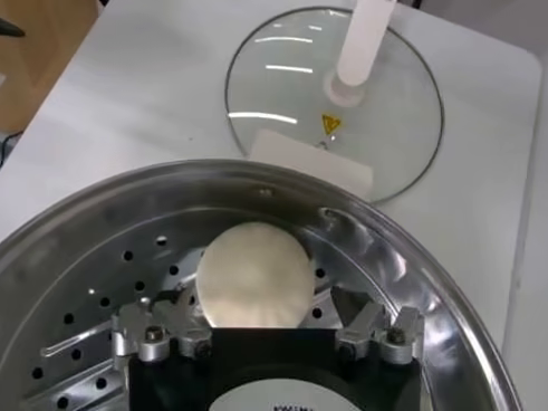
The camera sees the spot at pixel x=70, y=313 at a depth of 22.8 centimetres.
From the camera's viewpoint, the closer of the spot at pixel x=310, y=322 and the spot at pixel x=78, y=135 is the spot at pixel x=310, y=322.
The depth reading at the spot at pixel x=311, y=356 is 14.4 centimetres.
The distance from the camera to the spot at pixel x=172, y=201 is 23.1 centimetres.
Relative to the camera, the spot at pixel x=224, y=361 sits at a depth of 13.8 centimetres.
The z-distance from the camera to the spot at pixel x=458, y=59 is 51.8 centimetres.
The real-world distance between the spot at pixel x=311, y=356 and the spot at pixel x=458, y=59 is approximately 51.2 centimetres.
